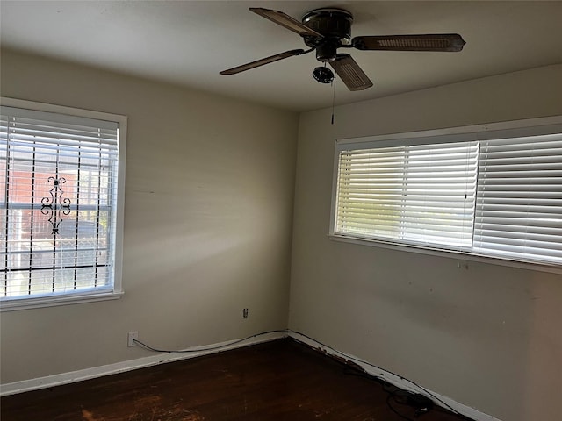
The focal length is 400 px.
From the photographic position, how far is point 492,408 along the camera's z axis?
274cm

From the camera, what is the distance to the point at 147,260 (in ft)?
11.0

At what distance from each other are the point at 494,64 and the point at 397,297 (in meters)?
1.84

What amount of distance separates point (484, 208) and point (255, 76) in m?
1.88

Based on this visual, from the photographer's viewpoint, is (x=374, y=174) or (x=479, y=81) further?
(x=374, y=174)

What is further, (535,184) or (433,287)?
(433,287)

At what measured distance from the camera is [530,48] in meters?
2.25

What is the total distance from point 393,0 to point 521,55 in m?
1.07

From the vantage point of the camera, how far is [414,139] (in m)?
3.20

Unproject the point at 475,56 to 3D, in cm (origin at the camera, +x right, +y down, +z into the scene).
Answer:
(116, -92, 241)

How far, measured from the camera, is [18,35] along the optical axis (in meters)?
2.39

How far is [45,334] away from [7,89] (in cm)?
173

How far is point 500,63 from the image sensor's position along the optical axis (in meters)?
2.51

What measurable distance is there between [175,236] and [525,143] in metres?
2.73

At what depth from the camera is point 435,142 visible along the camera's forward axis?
10.0 ft

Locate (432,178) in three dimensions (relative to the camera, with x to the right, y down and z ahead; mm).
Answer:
(1157, -245, 3086)

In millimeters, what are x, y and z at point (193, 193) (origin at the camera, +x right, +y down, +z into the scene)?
(-775, -152, 3584)

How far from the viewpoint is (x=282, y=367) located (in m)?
3.54

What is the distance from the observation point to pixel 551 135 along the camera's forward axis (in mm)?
2506

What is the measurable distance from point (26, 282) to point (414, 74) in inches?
121
